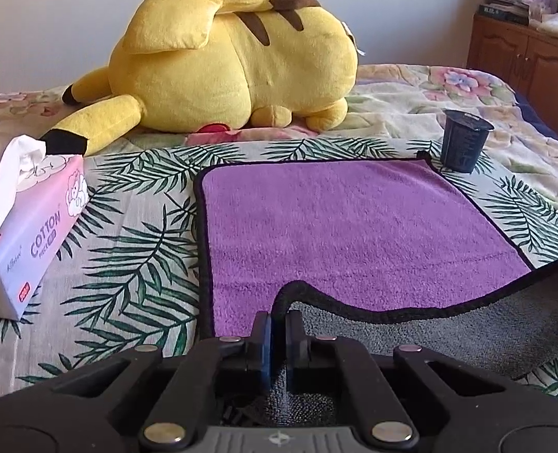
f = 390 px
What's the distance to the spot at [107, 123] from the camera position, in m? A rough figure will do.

Approximately 0.44 m.

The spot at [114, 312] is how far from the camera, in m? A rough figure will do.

Approximately 0.24 m.

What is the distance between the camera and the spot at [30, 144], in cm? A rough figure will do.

Approximately 26 cm.

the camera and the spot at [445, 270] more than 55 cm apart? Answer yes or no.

No.

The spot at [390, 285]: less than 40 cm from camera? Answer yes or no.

Yes.

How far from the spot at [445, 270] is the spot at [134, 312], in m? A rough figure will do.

Approximately 0.24 m.

